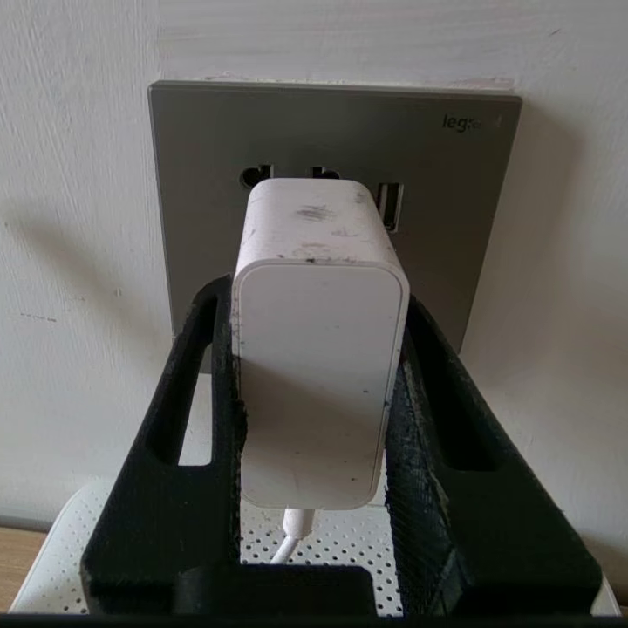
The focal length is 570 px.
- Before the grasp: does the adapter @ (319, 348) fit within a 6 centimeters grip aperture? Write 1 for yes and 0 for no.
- 1
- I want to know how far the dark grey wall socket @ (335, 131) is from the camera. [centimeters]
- I'd say 12.6 centimeters.
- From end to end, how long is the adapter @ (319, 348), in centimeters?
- Somewhere around 7.1 centimeters.
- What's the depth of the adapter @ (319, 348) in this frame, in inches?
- 3.9 inches from the camera.
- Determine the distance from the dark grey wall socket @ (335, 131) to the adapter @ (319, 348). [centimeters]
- Just about 5.4 centimeters.
